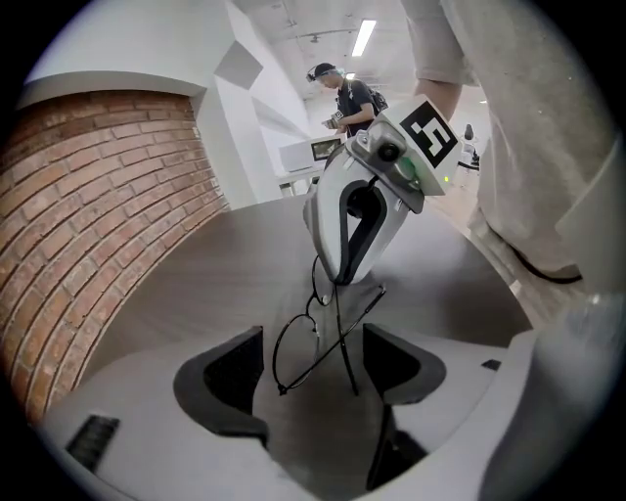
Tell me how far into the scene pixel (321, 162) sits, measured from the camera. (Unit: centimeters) Roughly 126.7 centimeters from the viewpoint.
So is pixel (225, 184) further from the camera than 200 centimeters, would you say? Nope.
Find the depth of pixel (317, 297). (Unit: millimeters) Estimated at 166 millimeters.
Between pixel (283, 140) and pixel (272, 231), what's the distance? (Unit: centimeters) Straight line: 233.7 centimeters.
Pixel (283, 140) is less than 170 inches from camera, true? Yep.
